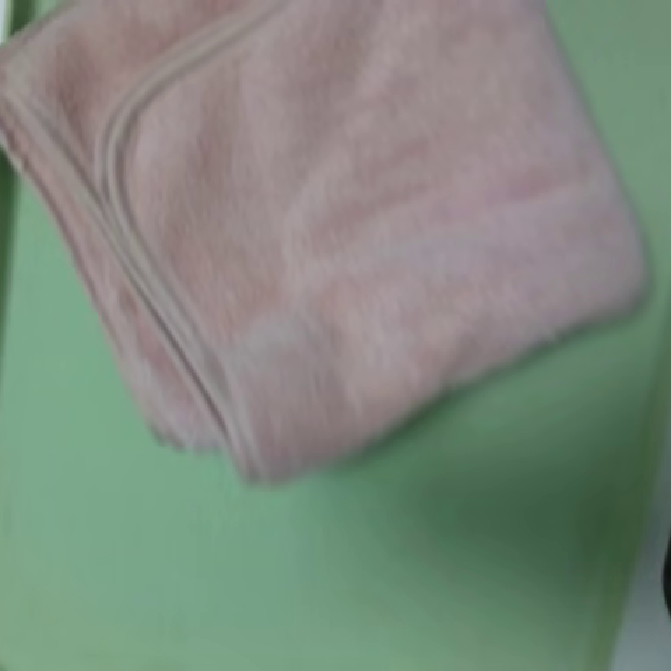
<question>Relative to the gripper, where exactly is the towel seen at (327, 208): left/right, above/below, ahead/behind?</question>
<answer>0.013 meters right, 0.000 meters up and 0.195 meters forward</answer>
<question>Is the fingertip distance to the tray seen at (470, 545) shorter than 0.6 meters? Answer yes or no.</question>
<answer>Yes</answer>
